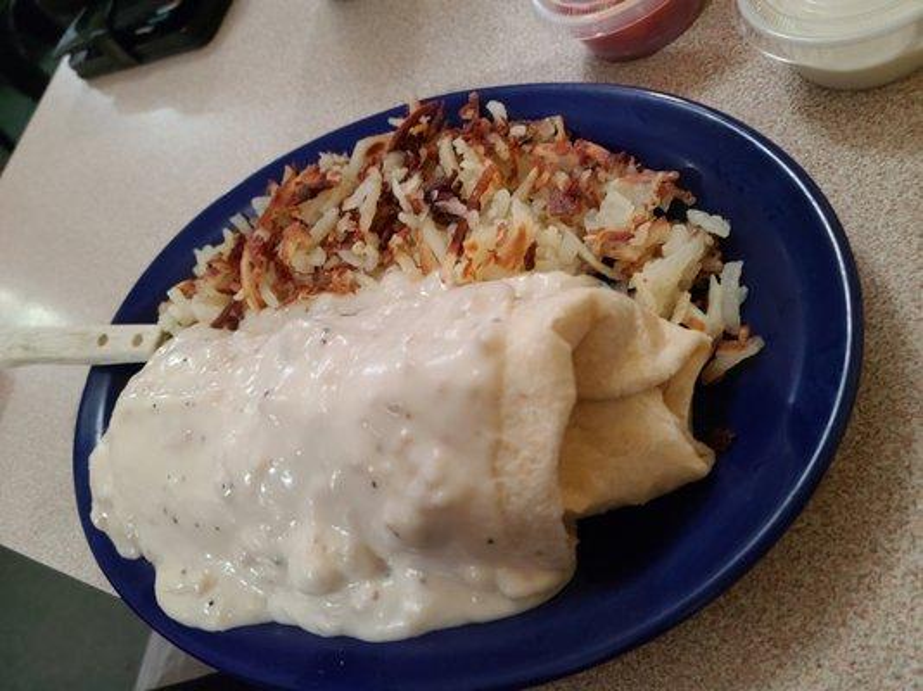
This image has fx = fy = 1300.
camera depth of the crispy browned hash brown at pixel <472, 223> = 50.6 cm.
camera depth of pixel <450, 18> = 66.3 cm.
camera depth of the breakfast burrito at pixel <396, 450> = 42.0 cm.
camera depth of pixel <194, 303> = 57.3 cm.
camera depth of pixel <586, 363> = 42.4 cm.
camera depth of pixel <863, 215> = 46.0 cm.
